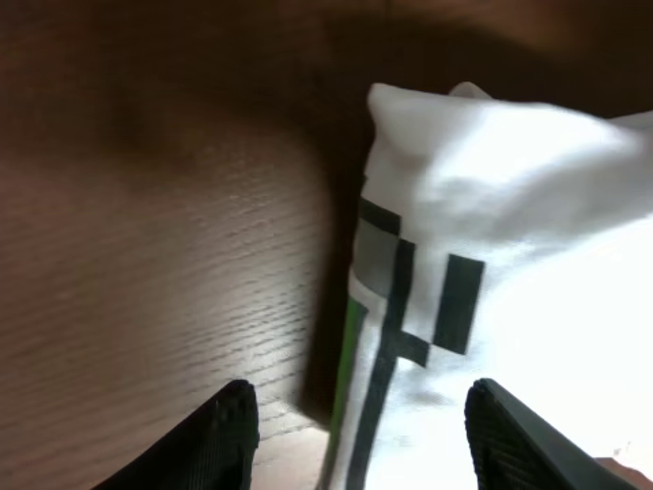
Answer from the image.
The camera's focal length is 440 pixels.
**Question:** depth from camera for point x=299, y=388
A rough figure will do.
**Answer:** The camera is 19 centimetres from point x=299, y=388.

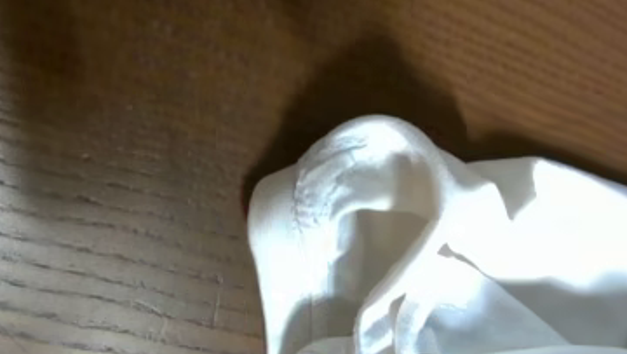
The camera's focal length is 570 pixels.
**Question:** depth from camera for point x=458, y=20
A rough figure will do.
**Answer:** The camera is 17 centimetres from point x=458, y=20.

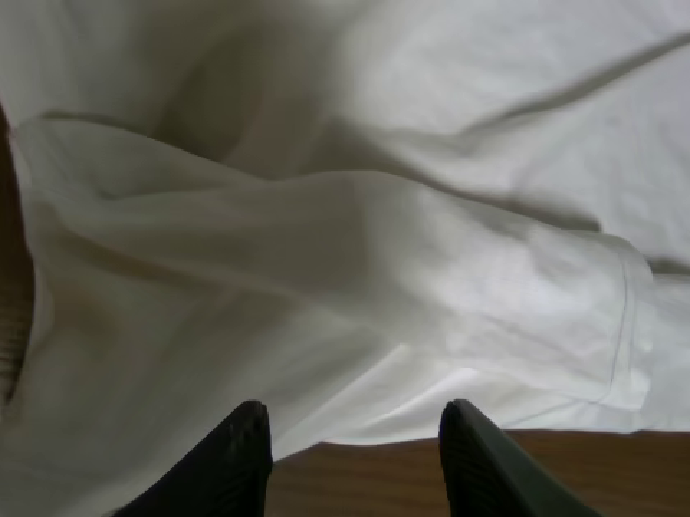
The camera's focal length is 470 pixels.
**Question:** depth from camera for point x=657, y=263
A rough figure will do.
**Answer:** The camera is 26 centimetres from point x=657, y=263.

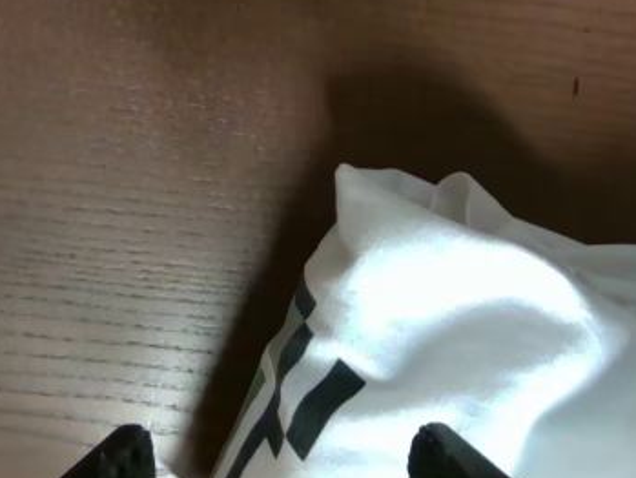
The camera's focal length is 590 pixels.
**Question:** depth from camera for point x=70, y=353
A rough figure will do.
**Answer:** The camera is 20 centimetres from point x=70, y=353.

